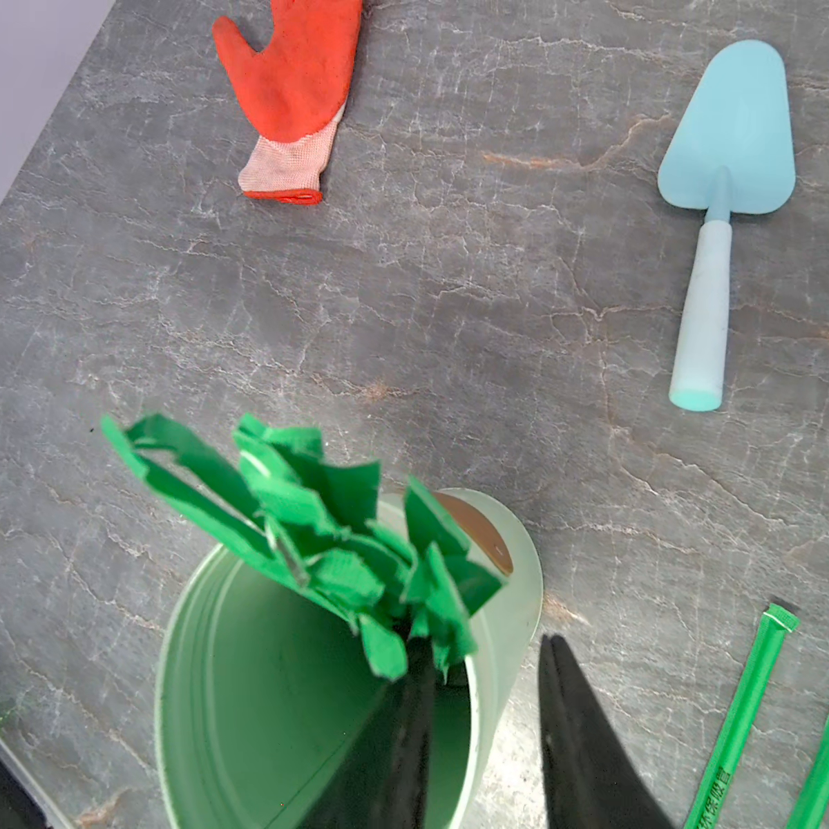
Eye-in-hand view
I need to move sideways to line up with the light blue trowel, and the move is 0.142 meters right.
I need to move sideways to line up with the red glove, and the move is 0.149 meters left.
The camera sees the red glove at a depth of 0.355 meters.
